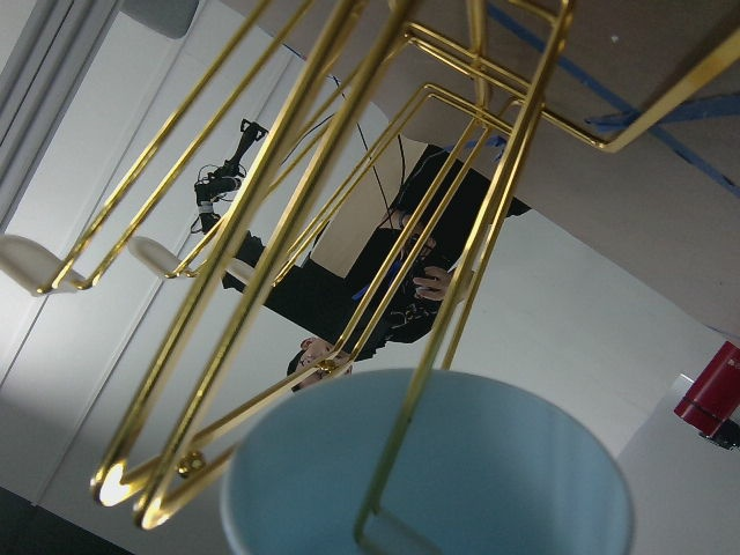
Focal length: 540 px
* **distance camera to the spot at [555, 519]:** 177 mm
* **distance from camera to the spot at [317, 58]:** 114 mm
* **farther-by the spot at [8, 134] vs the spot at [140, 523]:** 453 mm
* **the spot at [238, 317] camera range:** 106 mm
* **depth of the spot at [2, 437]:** 2656 mm
